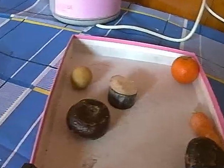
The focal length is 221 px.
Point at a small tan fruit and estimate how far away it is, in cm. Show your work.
Pixel: (81, 77)
Edge pixels: (81, 66), (81, 89)
Size in the image = 89 - 66 = 23 px
Actual size ≈ 2.7 cm
Distance from the camera = focal length · actual size / size in the image = 221 · 2.7 / 23 = 25.9 cm
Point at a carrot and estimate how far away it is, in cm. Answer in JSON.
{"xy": [203, 125], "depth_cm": 22.7}
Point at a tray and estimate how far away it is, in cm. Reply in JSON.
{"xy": [217, 114], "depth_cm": 23.1}
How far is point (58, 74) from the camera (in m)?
0.242
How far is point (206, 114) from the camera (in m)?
0.253
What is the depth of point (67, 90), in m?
0.258
